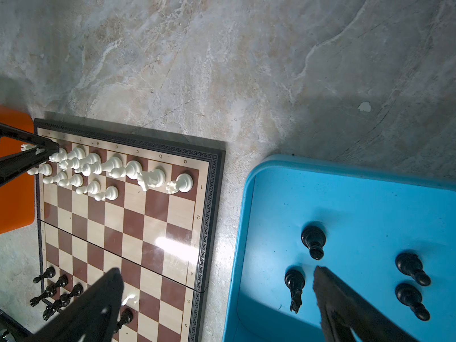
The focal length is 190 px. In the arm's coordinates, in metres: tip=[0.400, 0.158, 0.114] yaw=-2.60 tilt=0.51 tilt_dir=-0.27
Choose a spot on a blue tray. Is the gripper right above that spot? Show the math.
Blue tray: at (383, 214)
Going straight down, the gripper lands at: (240, 233)
Offset right in the image ≈ 0.105 m
Offset up in the image ≈ 0.009 m
Image right, in the arm's axes = (cos(yaw), sin(yaw)) = (cos(-2.60), sin(-2.60)) = (-0.857, -0.516)
Image up, in the arm's axes = (-sin(yaw), cos(yaw)) = (0.516, -0.857)
Move = offset right * image right + offset up * image up = 0.105 * (-0.857, -0.516) + 0.009 * (0.516, -0.857) = (-0.085, -0.062) m
Target = tip + move = (0.400, 0.158) + (-0.085, -0.062) = (0.315, 0.096) m
Distance to move = sqrt((-0.085)^2 + (-0.062)^2) = 0.105 m
Lined up (within 0.02 m)? 0.105 >= 0.02, so no
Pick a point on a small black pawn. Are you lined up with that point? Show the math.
Small black pawn: at (407, 293)
Going straight down, the gripper lands at: (240, 233)
Offset right in the image ≈ 0.122 m
Offset up in the image ≈ -0.047 m
Image right, in the arm's axes = (cos(yaw), sin(yaw)) = (cos(-2.60), sin(-2.60)) = (-0.857, -0.516)
Image up, in the arm's axes = (-sin(yaw), cos(yaw)) = (0.516, -0.857)
Move = offset right * image right + offset up * image up = 0.122 * (-0.857, -0.516) + (-0.047) * (0.516, -0.857) = (-0.129, -0.023) m
Target = tip + move = (0.400, 0.158) + (-0.129, -0.023) = (0.271, 0.135) m
Distance to move = sqrt((-0.129)^2 + (-0.023)^2) = 0.131 m
Lined up (within 0.02 m)? 0.131 >= 0.02, so no
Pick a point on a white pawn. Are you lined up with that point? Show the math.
White pawn: at (111, 194)
Going straight down, the gripper lands at: (240, 233)
Offset right in the image ≈ -0.164 m
Offset up in the image ≈ 0.009 m
Image right, in the arm's axes = (cos(yaw), sin(yaw)) = (cos(-2.60), sin(-2.60)) = (-0.857, -0.516)
Image up, in the arm's axes = (-sin(yaw), cos(yaw)) = (0.516, -0.857)
Move = offset right * image right + offset up * image up = -0.164 * (-0.857, -0.516) + 0.009 * (0.516, -0.857) = (0.145, 0.077) m
Target = tip + move = (0.400, 0.158) + (0.145, 0.077) = (0.545, 0.235) m
Distance to move = sqrt(0.145^2 + 0.077^2) = 0.164 m
Lined up (within 0.02 m)? 0.164 >= 0.02, so no
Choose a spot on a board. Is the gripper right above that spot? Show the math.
Board: at (145, 233)
Going straight down, the gripper lands at: (240, 233)
Offset right in the image ≈ -0.123 m
Offset up in the image ≈ -0.034 m
Image right, in the arm's axes = (cos(yaw), sin(yaw)) = (cos(-2.60), sin(-2.60)) = (-0.857, -0.516)
Image up, in the arm's axes = (-sin(yaw), cos(yaw)) = (0.516, -0.857)
Move = offset right * image right + offset up * image up = -0.123 * (-0.857, -0.516) + (-0.034) * (0.516, -0.857) = (0.088, 0.093) m
Target = tip + move = (0.400, 0.158) + (0.088, 0.093) = (0.488, 0.251) m
Distance to move = sqrt(0.088^2 + 0.093^2) = 0.128 m
Lined up (within 0.02 m)? 0.128 >= 0.02, so no
